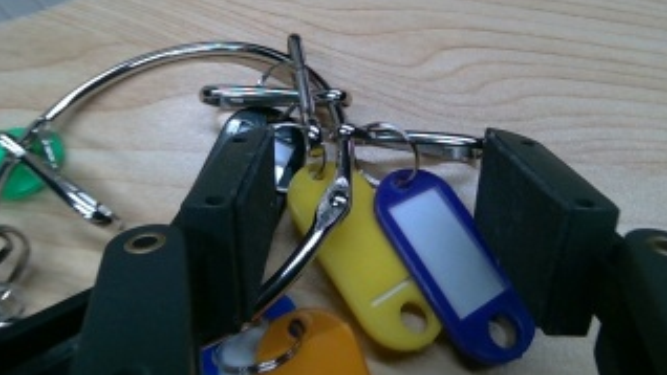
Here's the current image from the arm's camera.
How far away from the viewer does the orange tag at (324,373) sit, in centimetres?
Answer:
9.0cm from the camera.
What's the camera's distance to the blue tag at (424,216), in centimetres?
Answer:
The depth is 10.7cm.
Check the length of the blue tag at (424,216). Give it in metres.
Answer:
Around 0.047m long.
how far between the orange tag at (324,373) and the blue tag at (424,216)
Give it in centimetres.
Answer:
Just about 4.0cm.
